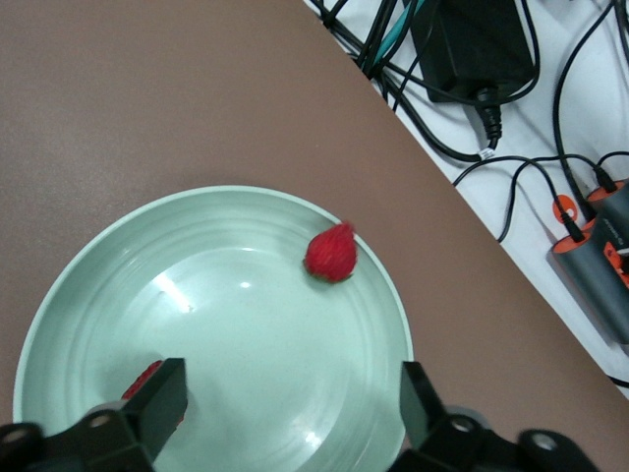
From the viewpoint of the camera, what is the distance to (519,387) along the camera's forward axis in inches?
10.78

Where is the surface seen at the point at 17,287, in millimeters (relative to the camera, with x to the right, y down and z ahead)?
(-156, 25, 196)

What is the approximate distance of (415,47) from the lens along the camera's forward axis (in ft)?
1.029

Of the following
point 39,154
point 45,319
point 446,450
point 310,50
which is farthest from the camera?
point 310,50

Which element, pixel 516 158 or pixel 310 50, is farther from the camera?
pixel 516 158

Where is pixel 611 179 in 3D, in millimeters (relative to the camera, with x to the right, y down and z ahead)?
(256, -53, 328)

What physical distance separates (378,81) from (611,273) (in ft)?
0.788

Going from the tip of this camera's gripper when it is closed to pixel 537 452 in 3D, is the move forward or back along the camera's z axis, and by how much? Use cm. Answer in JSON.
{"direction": "back", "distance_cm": 7.1}

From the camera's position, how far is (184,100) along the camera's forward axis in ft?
0.784

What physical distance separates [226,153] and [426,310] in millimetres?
169

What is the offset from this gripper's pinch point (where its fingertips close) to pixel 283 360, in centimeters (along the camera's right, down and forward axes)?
(-1.0, 0.8, 6.0)

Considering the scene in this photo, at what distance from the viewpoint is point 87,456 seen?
0.088 meters

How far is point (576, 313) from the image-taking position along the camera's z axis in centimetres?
31.8

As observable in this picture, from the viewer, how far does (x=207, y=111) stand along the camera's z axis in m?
0.242

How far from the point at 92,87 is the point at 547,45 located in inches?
15.66

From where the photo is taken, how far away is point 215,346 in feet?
0.703

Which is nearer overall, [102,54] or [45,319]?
[45,319]

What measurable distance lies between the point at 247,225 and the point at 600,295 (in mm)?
283

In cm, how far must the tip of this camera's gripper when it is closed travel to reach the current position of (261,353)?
6.1

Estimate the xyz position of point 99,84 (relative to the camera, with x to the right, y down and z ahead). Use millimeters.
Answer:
(-130, -93, 226)

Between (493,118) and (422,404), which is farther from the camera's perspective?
(493,118)

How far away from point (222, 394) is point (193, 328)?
0.040 metres

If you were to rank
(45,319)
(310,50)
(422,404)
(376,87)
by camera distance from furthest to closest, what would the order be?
1. (376,87)
2. (310,50)
3. (45,319)
4. (422,404)

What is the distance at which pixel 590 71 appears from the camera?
37.8cm

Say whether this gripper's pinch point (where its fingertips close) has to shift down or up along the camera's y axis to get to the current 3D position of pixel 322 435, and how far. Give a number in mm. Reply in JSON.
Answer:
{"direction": "down", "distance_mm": 52}

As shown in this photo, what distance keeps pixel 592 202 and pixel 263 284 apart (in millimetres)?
299

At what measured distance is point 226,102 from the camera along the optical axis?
0.247m
